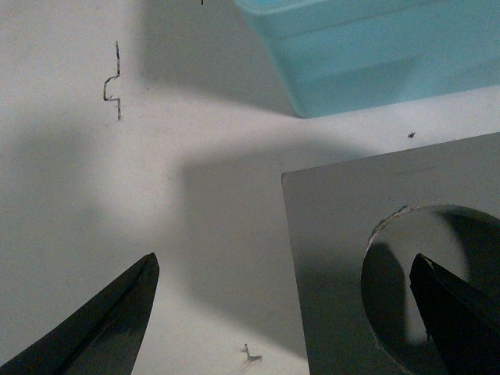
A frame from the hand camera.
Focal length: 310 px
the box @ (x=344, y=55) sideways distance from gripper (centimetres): right 2.9
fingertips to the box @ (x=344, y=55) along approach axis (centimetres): 5.8
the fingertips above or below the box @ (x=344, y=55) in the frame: below
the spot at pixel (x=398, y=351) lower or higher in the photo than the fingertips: lower
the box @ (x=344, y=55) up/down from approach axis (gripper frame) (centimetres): up 5.5
